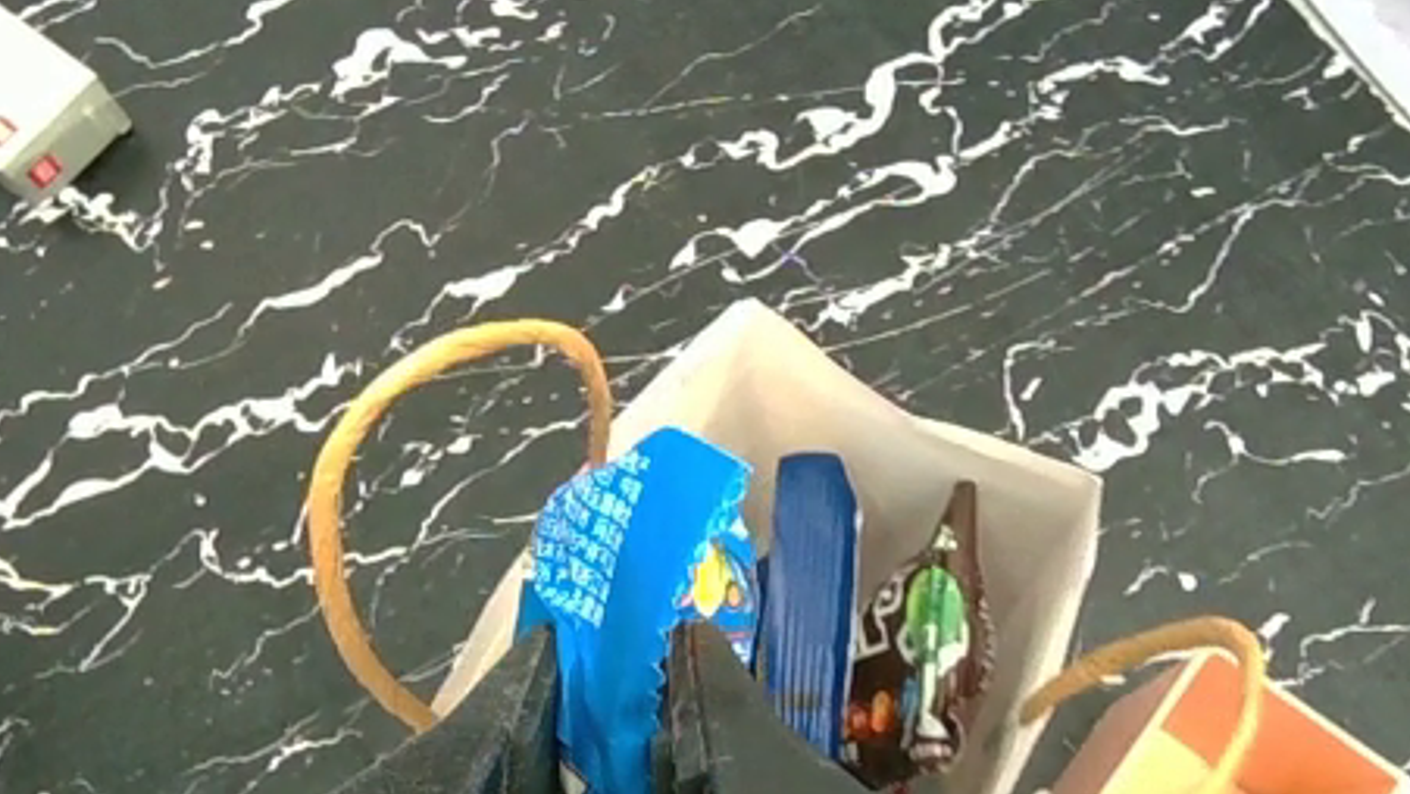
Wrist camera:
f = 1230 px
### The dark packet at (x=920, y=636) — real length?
0.054 meters

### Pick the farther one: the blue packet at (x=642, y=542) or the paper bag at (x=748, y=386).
the paper bag

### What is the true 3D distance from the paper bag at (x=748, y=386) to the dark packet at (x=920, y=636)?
0.066 meters

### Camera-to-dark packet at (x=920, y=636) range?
0.260 meters

